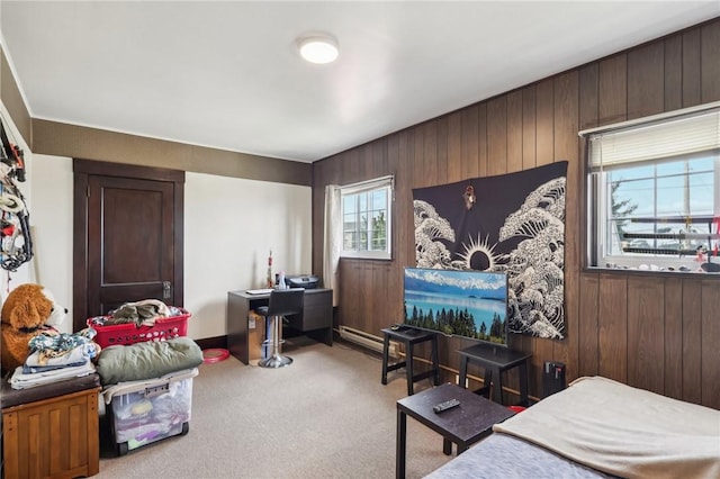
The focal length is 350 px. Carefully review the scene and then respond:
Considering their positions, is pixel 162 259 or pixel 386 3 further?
pixel 162 259

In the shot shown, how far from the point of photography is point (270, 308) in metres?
3.69

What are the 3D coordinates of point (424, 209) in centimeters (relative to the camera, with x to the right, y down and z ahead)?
(65, -30, 345)

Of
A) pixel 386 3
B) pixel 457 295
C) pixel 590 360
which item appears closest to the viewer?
pixel 386 3

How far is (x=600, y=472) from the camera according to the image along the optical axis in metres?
1.30

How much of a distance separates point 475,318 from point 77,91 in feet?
12.1

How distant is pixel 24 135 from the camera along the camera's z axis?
9.66 ft

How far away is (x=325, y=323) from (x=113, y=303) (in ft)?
7.78

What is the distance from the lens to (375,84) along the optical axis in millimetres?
2664

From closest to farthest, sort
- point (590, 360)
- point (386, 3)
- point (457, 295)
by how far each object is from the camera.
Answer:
point (386, 3), point (590, 360), point (457, 295)

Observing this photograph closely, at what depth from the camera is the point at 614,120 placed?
222 centimetres

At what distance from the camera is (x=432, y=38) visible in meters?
2.06

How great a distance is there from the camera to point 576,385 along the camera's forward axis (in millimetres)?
2055

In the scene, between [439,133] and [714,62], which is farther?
[439,133]

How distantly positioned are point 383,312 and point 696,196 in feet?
9.27

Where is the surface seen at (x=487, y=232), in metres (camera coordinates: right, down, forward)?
(1.08, -0.06, 2.91)

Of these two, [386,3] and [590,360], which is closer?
[386,3]

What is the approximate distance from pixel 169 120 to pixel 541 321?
3.81m

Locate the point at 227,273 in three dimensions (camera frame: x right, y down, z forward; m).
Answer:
(-1.68, 0.44, 4.40)

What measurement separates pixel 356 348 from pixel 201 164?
2.99 meters

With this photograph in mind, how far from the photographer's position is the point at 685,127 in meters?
2.01

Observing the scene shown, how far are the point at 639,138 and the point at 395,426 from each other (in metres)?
2.53

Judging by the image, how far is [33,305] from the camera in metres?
2.07
